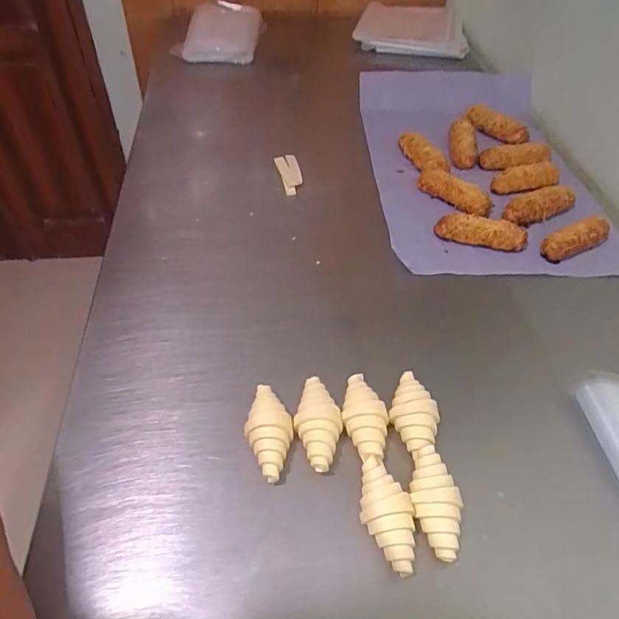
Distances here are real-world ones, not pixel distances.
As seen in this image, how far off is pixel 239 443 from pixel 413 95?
887mm

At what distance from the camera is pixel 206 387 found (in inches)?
22.23

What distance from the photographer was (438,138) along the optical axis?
1.17 m

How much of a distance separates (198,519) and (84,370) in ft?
0.78

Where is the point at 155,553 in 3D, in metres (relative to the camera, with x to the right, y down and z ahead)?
(-0.140, 0.222, 0.447)

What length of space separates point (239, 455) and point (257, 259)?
12.27 inches

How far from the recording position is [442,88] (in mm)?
1082

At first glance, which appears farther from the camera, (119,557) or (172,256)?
(172,256)

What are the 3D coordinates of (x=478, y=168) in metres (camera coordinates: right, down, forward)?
(0.313, -0.262, 0.908)

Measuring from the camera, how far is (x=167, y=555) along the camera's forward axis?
445 millimetres

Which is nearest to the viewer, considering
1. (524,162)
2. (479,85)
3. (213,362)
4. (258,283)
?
(213,362)

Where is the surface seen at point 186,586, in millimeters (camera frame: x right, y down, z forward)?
(-108, 243, 430)

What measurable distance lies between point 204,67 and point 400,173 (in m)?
0.68

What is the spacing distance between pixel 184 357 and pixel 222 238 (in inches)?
9.28

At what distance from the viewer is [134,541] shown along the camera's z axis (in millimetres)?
451

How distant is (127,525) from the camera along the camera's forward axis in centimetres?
46.1

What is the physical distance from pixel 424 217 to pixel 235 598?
0.60m

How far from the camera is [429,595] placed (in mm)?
432

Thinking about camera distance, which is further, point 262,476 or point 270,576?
point 262,476

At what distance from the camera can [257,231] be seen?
0.76 metres

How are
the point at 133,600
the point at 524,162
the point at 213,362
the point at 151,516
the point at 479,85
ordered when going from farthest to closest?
1. the point at 479,85
2. the point at 524,162
3. the point at 213,362
4. the point at 151,516
5. the point at 133,600

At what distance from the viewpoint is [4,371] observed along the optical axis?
204.3cm

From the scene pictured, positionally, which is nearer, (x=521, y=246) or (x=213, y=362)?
(x=213, y=362)
